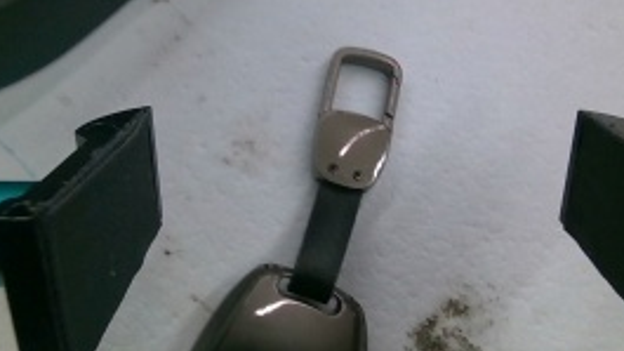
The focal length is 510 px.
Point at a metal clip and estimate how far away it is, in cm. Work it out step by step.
Position in the image: (354, 135)
Edge pixels: (321, 112), (391, 124)
Apparent span = √((391 − 321)² + (124 − 112)²) = 71 px
Actual span ≈ 2.1 cm
Distance = focal length × actual span / apparent span = 510 × 2.1 / 71 = 15.1 cm
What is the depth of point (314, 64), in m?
0.155
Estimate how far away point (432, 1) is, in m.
0.166
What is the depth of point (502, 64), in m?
0.160
